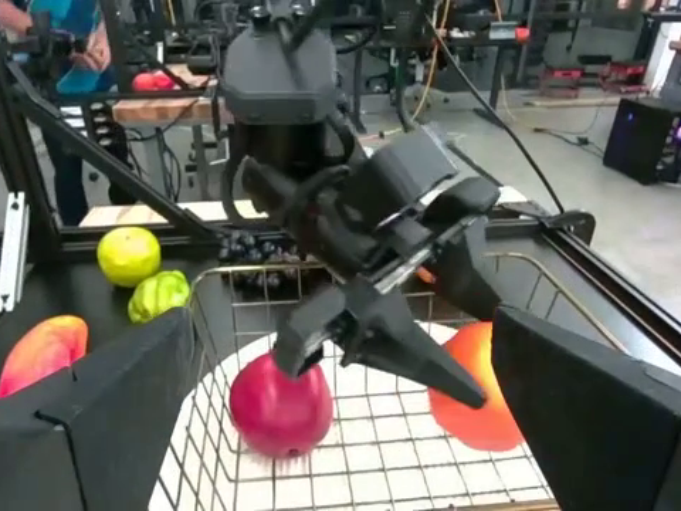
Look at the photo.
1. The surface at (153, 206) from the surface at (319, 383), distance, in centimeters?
37.8 cm
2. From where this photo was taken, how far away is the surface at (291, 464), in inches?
14.1 in
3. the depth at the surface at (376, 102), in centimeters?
449.7 cm
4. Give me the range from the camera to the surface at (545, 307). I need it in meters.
0.547 m
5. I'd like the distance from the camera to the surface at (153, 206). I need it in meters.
0.600 m
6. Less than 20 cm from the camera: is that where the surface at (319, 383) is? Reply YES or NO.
NO
